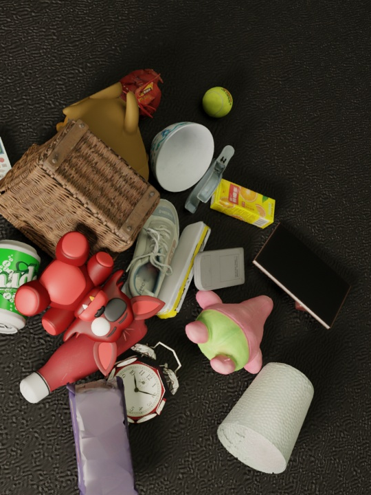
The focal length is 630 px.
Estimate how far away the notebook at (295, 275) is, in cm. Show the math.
Edges: (266, 240), (341, 308)
Physical size parallel to the image plane ≈ 21.3 cm
Apparent size = √((341 - 266)² + (308 - 240)²) = 101 px
Depth = focal length × physical size / apparent size = 630 × 21.3 / 101 = 132.9 cm
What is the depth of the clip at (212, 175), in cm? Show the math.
Edges: (231, 145), (189, 213)
Physical size parallel to the image plane ≈ 16.5 cm
Apparent size = √((231 - 189)² + (213 - 145)²) = 80 px
Depth = focal length × physical size / apparent size = 630 × 16.5 / 80 = 129.9 cm
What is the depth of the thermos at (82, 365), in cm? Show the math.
Edges: (19, 388), (145, 323)
Physical size parallel to the image plane ≈ 24.0 cm
Apparent size = √((145 - 19)² + (388 - 323)²) = 142 px
Depth = focal length × physical size / apparent size = 630 × 24.0 / 142 = 106.5 cm
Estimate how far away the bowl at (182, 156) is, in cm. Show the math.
Edges: (182, 122), (182, 191)
Physical size parallel to the image plane ≈ 13.9 cm
Apparent size = 191 - 122 = 69 px
Depth = focal length × physical size / apparent size = 630 × 13.9 / 69 = 126.9 cm
